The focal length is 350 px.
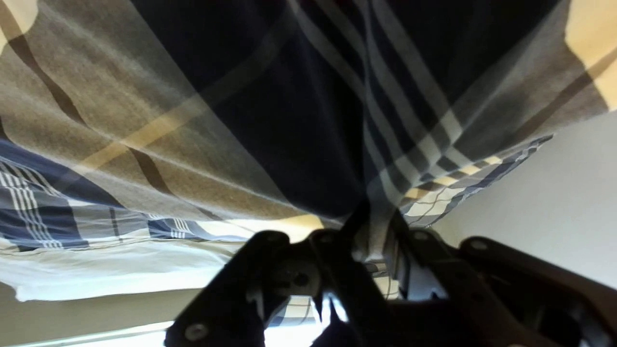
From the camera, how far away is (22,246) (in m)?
0.906

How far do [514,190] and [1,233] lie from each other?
151.4 cm

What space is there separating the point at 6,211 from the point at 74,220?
127mm

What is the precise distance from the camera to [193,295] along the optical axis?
1.685 meters

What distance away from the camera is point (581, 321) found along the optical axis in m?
0.094

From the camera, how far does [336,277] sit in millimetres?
100

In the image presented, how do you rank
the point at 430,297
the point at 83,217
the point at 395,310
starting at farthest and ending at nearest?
the point at 83,217 > the point at 430,297 > the point at 395,310

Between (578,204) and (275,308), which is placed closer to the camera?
(275,308)

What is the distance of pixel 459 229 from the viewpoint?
5.064 feet

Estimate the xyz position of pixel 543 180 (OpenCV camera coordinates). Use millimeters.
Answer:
(762, 16, 1164)

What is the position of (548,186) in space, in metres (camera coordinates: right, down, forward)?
(0.772, 0.036, 1.151)

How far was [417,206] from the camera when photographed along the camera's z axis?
118.0 centimetres

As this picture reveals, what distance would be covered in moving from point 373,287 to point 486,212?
4.796ft

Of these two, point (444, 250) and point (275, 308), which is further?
point (444, 250)

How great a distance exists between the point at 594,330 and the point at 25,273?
4.389 feet

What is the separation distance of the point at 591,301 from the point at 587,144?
121.7 centimetres

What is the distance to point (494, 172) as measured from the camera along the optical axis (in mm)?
1115

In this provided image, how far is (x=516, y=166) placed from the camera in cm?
123.4

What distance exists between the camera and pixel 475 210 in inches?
56.48

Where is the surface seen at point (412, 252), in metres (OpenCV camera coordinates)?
(0.034, 0.026, 0.120)

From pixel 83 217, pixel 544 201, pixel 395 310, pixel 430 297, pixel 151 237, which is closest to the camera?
pixel 395 310

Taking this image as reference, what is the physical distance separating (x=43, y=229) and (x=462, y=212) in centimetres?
144.1

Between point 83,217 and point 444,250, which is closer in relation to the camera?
point 444,250
